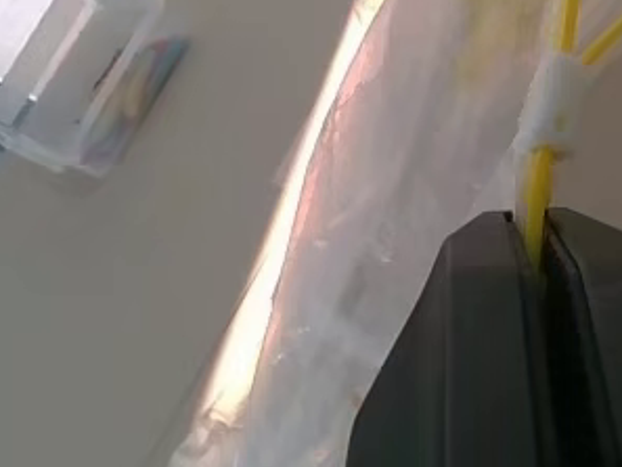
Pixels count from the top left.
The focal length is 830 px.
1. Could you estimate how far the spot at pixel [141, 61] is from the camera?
0.425 m
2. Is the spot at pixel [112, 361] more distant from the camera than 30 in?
no
